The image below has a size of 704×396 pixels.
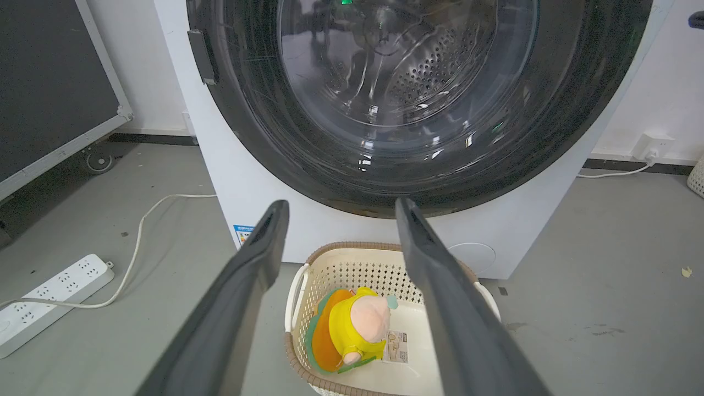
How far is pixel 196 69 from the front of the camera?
352 mm

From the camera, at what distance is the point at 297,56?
0.358 meters

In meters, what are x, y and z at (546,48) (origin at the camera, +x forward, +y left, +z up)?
(0.285, -0.220, 0.159)

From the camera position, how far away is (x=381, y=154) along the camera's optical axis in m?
0.415

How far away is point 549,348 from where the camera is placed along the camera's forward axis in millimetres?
495

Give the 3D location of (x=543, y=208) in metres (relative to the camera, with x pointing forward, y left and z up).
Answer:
(0.445, -0.332, -0.028)

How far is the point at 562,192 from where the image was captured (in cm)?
42.2

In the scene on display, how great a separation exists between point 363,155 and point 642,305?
722 millimetres

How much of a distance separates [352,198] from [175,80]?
0.919 meters

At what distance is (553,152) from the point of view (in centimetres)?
32.9

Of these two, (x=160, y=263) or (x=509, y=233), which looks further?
(x=160, y=263)

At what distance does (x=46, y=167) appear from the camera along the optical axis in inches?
28.97

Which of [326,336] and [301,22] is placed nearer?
[301,22]

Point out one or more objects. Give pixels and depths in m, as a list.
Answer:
- black wheeled case (50,99): 0.730 m
- washing machine door (385,110): 0.408 m

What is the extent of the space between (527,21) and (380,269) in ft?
1.459

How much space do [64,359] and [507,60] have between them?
0.901 metres

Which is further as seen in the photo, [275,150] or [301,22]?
[275,150]

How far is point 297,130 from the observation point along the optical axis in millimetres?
383
